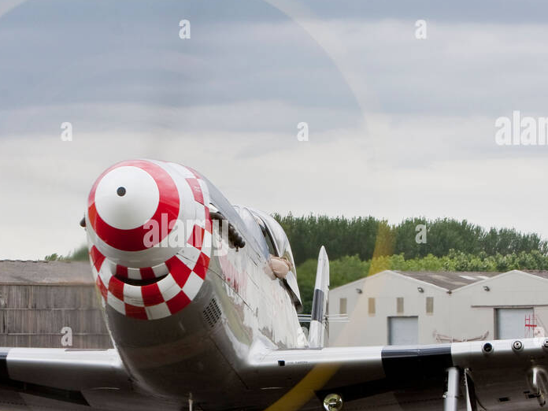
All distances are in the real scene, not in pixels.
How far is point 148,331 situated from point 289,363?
184cm

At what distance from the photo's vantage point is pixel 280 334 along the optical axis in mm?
13423

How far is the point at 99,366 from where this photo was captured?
11895 mm

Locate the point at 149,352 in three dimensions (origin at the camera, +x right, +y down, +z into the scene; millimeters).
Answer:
(-1033, 1225, 10687)

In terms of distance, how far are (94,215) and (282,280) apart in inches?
180

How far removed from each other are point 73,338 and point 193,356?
4.25 ft

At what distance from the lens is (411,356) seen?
1190 centimetres

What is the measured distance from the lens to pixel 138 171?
9550 mm

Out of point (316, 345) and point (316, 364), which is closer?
point (316, 364)

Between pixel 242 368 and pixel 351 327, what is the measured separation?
5.81 ft

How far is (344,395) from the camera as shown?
41.9ft

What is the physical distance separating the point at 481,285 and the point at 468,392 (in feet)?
221

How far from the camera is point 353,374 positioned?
1216 cm

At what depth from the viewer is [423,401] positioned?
13481mm

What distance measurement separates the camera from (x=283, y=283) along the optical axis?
13882mm

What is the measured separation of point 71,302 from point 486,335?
55.0 m

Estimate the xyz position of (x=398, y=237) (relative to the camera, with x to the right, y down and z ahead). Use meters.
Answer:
(1.10, 0.29, 11.57)

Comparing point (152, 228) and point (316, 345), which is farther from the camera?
point (316, 345)

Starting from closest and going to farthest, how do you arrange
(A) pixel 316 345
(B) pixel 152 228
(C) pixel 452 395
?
1. (B) pixel 152 228
2. (C) pixel 452 395
3. (A) pixel 316 345

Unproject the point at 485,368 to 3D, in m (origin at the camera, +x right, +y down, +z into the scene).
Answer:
(2.02, 1.57, 12.45)

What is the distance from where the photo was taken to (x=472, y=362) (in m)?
11.9

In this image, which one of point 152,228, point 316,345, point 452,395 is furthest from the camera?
point 316,345

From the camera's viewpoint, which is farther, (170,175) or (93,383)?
(93,383)
